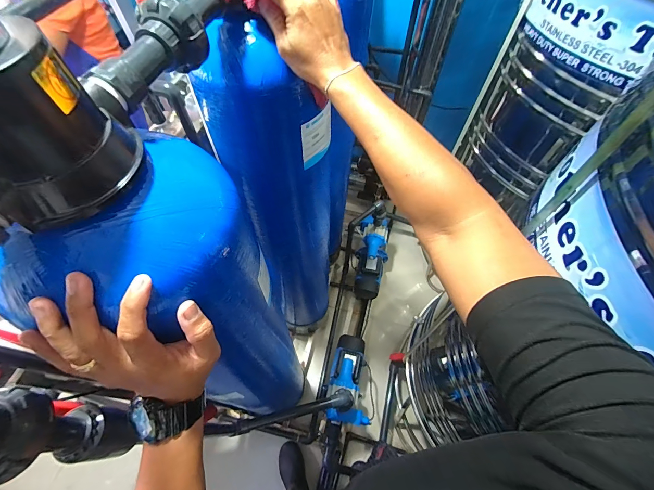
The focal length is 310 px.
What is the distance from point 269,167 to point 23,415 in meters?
0.525

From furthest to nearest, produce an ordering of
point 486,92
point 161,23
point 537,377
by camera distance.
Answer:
point 486,92, point 161,23, point 537,377

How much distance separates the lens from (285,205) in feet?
2.509

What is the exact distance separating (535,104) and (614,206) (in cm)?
77.3

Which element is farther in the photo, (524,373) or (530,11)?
(530,11)

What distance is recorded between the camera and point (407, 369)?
3.738 feet

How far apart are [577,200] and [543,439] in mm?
347

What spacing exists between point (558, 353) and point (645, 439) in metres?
0.061

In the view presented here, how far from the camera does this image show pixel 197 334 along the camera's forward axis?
0.909 ft

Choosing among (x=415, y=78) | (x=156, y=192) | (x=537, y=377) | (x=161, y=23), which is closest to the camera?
(x=537, y=377)

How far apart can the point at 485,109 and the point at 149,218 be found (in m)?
1.206

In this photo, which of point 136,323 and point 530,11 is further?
point 530,11

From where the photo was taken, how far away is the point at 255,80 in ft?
1.431

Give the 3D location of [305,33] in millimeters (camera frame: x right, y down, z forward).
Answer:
(-26, -260, 375)

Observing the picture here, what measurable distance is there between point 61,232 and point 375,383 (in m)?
1.510

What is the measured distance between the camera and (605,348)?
8.86 inches

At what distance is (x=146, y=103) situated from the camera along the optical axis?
56.0 centimetres

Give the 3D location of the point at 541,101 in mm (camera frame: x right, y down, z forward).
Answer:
(645, -431, 920)

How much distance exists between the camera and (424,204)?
347 millimetres

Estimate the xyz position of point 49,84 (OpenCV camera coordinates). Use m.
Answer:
(-0.173, -0.100, 0.190)

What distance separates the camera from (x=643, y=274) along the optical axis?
0.315m

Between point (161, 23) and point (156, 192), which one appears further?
point (161, 23)

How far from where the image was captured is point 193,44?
0.328 metres
